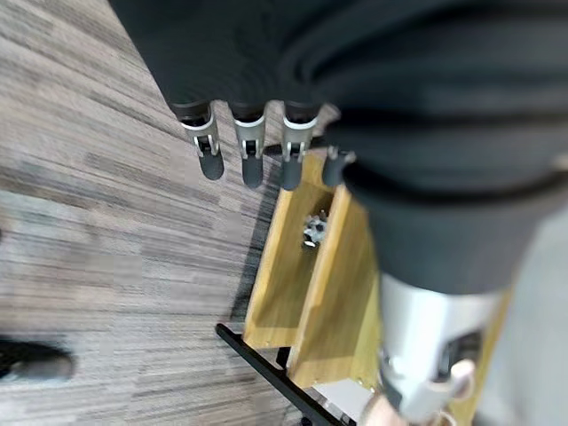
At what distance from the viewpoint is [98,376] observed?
1.950ft

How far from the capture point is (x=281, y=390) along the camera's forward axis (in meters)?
0.544

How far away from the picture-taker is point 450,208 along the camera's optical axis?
0.176 feet

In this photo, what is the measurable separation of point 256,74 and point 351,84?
2.8cm

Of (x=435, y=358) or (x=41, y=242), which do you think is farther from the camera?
(x=41, y=242)

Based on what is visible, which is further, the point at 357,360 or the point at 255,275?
the point at 255,275

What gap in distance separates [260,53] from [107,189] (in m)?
0.600

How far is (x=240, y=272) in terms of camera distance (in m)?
0.792

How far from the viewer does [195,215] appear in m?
0.675

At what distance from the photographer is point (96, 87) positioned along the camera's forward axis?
1.661ft

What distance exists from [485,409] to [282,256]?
52.0cm

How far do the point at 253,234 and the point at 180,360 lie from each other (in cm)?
37.9

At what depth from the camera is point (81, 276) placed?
0.543m

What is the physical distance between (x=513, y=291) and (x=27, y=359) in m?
0.905

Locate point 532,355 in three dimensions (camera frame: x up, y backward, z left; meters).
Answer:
(-0.223, -0.487, -0.433)

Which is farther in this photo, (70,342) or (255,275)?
(255,275)

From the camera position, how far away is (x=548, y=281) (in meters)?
0.492

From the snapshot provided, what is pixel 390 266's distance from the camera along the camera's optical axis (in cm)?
7.1

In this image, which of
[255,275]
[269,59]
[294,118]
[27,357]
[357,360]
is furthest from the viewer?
[255,275]

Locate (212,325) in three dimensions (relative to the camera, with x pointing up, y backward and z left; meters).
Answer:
(-0.263, -0.762, 0.212)

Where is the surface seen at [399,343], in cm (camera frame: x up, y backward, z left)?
(-3.2, -7.9, -3.2)

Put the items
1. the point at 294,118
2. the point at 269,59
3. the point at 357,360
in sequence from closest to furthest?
1. the point at 269,59
2. the point at 294,118
3. the point at 357,360

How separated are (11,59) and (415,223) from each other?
0.655 metres
